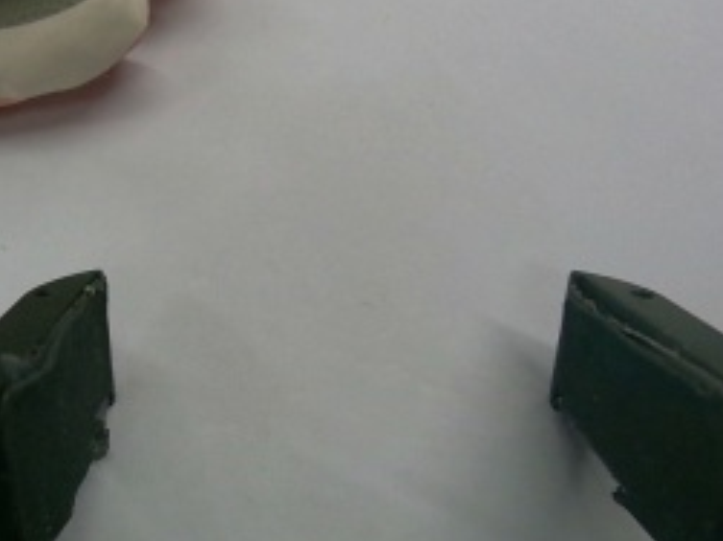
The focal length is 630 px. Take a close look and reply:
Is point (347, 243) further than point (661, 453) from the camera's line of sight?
Yes

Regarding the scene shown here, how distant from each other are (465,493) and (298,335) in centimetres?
3.8

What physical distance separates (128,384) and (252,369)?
21mm

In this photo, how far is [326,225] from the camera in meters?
0.124

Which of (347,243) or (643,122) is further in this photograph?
(643,122)

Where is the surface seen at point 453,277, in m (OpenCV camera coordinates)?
(0.017, 0.001, 0.122)

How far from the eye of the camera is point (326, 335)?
11.3cm

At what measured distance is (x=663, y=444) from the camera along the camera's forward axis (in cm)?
7.5

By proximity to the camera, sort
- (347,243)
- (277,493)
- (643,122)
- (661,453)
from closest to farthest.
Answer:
(661,453) < (277,493) < (347,243) < (643,122)

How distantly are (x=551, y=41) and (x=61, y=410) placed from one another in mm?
138

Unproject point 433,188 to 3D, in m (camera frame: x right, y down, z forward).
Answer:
(0.014, -0.017, 0.131)

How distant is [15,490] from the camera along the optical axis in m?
0.057

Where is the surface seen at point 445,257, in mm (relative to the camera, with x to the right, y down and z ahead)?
(16, -2, 124)

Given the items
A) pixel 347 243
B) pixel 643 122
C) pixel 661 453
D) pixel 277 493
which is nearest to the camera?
pixel 661 453

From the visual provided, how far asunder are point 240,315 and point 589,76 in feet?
0.327

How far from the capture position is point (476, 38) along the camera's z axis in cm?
15.4

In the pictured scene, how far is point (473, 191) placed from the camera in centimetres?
13.2

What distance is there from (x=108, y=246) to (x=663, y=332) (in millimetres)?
93

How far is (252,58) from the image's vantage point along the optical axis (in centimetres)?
14.3

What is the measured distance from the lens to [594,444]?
0.287 ft

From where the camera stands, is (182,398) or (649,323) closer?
(649,323)

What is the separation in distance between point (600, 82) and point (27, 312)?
13.3cm

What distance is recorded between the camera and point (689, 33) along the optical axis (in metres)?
0.164
